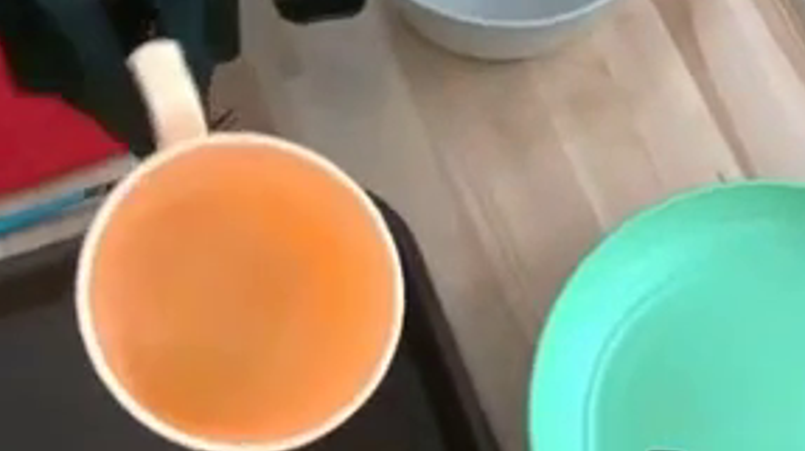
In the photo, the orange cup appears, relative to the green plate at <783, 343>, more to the left.
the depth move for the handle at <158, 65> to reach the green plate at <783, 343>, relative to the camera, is farther
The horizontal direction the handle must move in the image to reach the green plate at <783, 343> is right.
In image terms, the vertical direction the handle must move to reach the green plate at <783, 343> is down.
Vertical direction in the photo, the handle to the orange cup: down.
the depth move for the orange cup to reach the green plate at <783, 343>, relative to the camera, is farther
